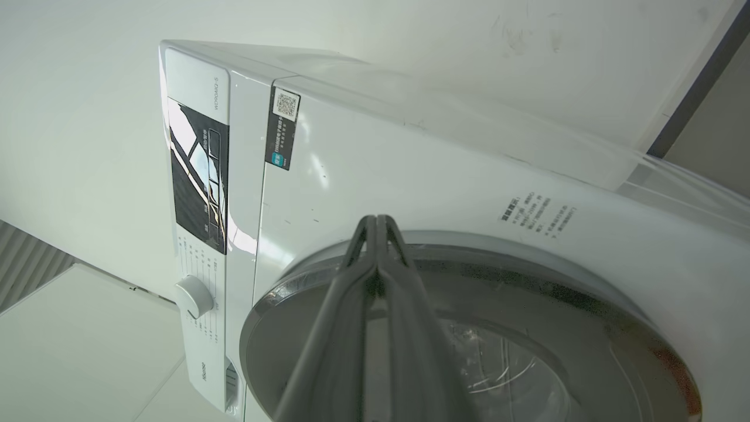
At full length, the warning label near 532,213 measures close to 4.7 cm.
